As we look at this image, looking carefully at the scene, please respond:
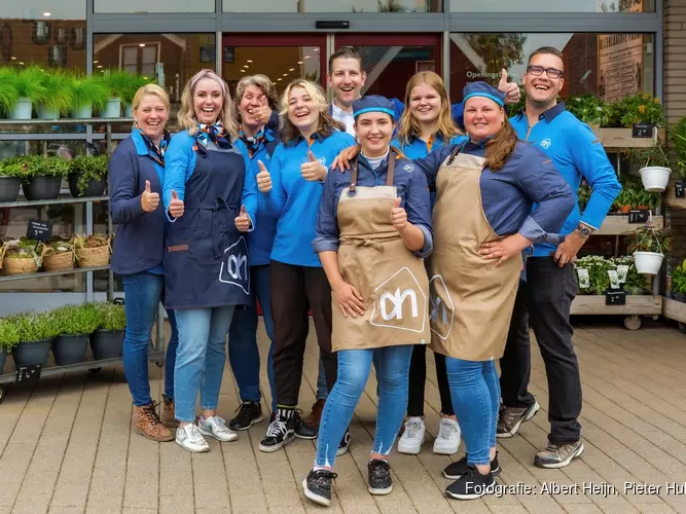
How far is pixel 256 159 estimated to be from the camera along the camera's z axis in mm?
5202

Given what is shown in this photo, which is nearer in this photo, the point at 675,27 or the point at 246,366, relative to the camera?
the point at 246,366

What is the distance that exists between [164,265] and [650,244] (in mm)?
4500

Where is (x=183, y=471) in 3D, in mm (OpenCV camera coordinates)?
(-700, 941, 4718)

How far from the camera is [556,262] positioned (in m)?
4.75

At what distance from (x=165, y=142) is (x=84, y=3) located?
3534mm

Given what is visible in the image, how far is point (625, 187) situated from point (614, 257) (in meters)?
0.58

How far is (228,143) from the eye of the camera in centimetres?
507

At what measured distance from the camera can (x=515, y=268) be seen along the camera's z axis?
14.4 ft

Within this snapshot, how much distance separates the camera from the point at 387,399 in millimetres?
4455

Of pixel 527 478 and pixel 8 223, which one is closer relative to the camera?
pixel 527 478

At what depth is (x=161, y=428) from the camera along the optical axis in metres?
5.21

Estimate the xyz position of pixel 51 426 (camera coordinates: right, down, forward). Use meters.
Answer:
(-1.49, 0.86, 5.50)

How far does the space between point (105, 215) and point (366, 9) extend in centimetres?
266

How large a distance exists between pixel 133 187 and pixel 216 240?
532 mm

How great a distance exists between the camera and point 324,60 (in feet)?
28.6

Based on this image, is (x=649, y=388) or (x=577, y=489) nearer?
(x=577, y=489)

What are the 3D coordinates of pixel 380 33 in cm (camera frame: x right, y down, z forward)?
(30, -181, 867)

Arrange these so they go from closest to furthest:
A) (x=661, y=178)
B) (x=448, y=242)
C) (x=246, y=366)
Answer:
(x=448, y=242)
(x=246, y=366)
(x=661, y=178)

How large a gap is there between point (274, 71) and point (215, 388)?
13.2 ft

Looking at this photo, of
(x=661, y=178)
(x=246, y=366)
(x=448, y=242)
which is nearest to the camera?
(x=448, y=242)

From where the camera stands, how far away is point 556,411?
483 centimetres

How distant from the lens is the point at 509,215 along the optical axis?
4346 millimetres
